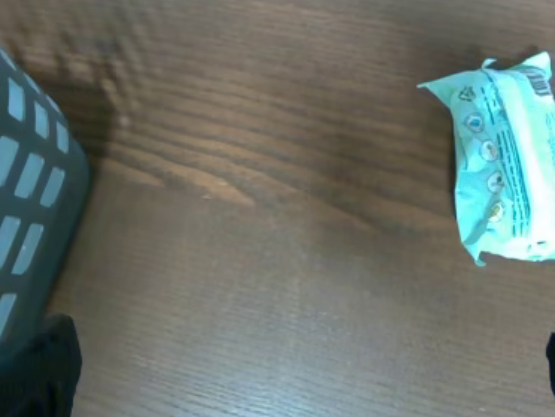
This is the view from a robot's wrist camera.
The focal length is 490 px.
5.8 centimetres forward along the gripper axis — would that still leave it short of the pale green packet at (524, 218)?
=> Yes
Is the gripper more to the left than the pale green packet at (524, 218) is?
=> Yes
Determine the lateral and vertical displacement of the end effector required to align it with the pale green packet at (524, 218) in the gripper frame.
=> Right by 10.9 centimetres, down by 5.8 centimetres
